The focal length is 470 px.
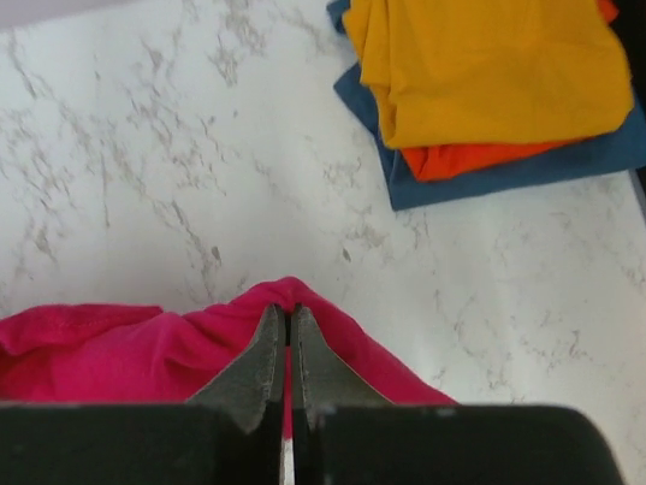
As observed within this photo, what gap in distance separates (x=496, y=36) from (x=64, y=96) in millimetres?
454

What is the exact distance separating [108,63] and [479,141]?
0.410 metres

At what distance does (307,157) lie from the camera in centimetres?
48.2

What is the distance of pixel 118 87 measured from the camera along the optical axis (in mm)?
513

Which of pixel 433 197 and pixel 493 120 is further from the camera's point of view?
pixel 433 197

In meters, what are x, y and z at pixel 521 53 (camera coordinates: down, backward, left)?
(-0.167, -0.428, -0.176)

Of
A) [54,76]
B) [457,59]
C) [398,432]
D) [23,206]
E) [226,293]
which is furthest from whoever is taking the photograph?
[54,76]

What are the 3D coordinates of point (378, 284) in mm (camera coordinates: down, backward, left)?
(40, -448, -52)

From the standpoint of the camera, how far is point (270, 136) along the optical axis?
0.489m

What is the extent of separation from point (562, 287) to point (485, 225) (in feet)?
0.287

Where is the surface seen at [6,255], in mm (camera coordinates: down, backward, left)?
(14, -474, 334)

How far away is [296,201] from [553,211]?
0.806ft

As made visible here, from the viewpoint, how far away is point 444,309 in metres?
0.440

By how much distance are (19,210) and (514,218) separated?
1.668ft

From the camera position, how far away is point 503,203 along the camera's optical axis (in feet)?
1.510

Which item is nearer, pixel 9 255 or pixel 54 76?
pixel 9 255

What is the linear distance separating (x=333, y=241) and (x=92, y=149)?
28.2cm

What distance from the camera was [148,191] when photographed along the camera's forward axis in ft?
1.581

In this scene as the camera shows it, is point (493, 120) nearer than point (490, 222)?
Yes

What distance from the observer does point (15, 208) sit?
0.485m

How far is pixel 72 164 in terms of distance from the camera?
0.494 meters

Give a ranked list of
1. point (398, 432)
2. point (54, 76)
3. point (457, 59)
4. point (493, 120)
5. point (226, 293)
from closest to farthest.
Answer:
point (398, 432), point (493, 120), point (457, 59), point (226, 293), point (54, 76)

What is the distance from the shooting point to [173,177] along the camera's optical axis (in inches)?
19.07
